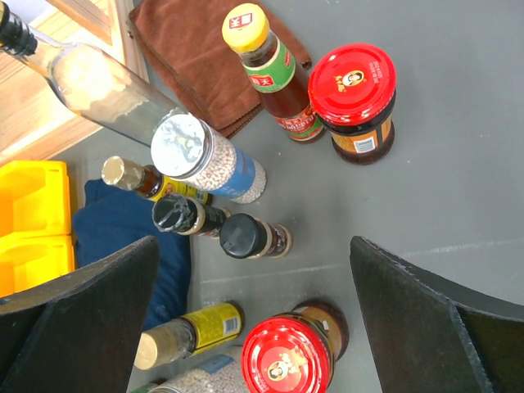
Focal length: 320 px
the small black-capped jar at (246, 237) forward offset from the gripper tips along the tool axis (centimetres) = 7.8
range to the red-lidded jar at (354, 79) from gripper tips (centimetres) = 16.4
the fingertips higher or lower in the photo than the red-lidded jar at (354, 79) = lower
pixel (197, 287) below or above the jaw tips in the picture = below
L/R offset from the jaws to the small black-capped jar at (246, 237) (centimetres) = left by 0.9
